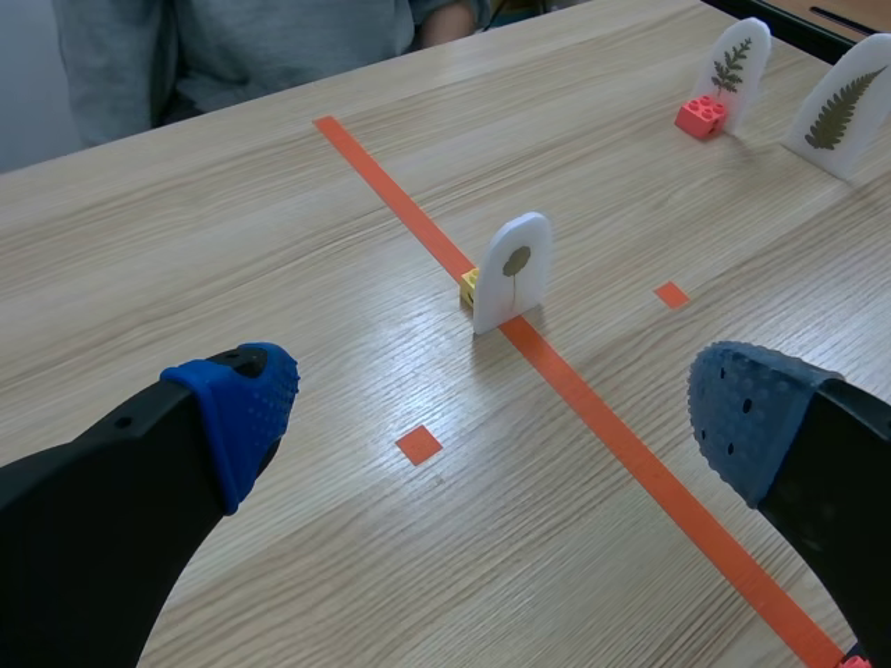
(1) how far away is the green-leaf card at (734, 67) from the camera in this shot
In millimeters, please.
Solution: 461 mm
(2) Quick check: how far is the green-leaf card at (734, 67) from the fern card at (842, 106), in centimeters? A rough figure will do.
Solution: 9 cm
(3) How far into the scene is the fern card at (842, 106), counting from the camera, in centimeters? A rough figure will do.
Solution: 43 cm
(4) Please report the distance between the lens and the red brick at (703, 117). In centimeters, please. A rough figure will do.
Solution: 48 cm
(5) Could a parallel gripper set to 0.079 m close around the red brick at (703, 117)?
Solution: yes
